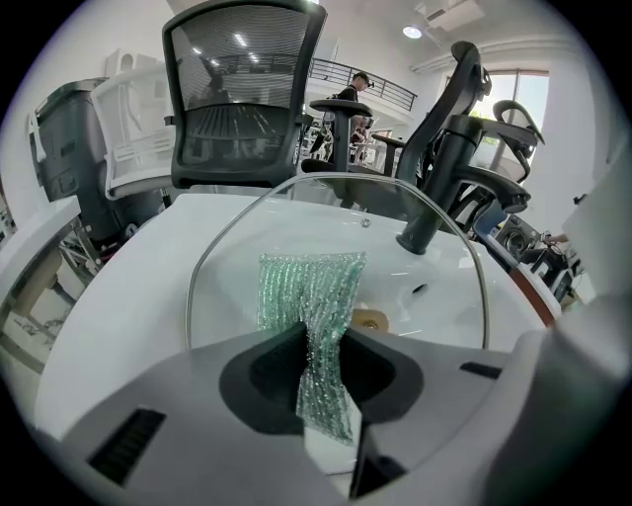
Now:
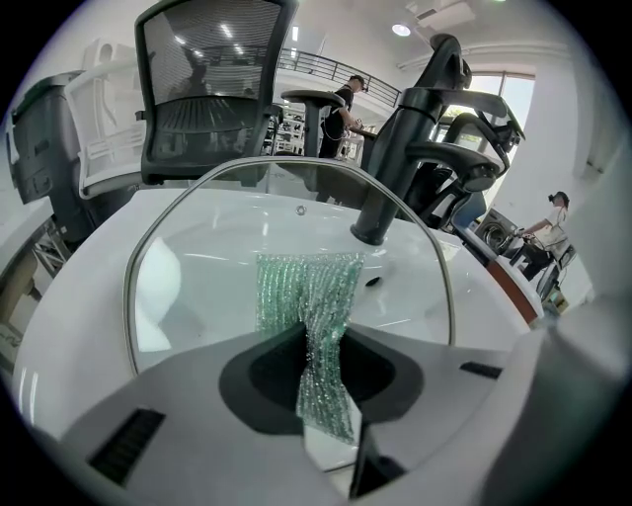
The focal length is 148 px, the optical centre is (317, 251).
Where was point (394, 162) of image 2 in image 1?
[440, 181]
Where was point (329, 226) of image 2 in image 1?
[378, 236]
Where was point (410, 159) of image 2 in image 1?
[454, 179]
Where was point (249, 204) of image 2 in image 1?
[304, 213]
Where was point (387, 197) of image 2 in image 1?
[434, 211]
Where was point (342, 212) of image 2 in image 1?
[386, 223]
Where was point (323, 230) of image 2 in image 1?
[375, 240]
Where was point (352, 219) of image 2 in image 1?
[395, 230]
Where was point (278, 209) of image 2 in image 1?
[332, 219]
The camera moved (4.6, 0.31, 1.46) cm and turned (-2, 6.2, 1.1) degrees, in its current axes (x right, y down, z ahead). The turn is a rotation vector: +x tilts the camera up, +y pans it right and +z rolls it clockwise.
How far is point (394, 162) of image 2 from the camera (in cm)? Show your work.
Same point in image 1: (440, 181)
Lens distortion: too large to triangulate
Estimated depth: about 12.8 cm
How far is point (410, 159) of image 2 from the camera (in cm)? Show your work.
Same point in image 1: (454, 179)
Lens distortion: too large to triangulate
Estimated depth: about 11.7 cm
